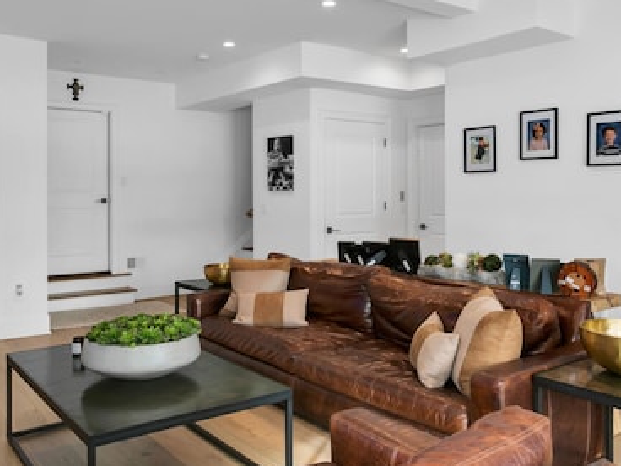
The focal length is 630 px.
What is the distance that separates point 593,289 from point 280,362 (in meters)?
1.75

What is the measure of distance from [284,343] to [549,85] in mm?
2636

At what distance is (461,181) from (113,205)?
407 centimetres

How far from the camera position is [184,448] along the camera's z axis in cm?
302

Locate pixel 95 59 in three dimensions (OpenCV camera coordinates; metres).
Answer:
(-2.16, -1.73, 6.20)

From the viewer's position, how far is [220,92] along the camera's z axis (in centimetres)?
672

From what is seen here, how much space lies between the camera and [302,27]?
16.9 ft

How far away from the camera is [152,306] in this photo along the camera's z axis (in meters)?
6.88

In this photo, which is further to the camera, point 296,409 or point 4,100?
point 4,100

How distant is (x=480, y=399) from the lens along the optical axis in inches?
95.5

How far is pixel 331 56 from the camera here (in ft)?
18.9

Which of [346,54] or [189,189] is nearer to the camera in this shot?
[346,54]

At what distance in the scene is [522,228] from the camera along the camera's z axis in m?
4.66

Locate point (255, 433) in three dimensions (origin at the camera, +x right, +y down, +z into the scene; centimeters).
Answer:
(-28, 101, 323)

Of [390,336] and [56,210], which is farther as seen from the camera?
[56,210]

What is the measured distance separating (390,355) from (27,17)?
3.73 metres

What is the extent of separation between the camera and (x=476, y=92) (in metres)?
4.92

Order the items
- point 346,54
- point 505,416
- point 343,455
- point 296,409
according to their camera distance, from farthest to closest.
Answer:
point 346,54, point 296,409, point 343,455, point 505,416

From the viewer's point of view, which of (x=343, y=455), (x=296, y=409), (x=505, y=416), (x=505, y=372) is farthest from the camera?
(x=296, y=409)

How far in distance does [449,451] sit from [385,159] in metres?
5.85

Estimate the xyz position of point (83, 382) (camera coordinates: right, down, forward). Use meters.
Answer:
(-0.94, 0.62, 2.61)

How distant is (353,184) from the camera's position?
6.66 m

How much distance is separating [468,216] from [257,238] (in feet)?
9.08
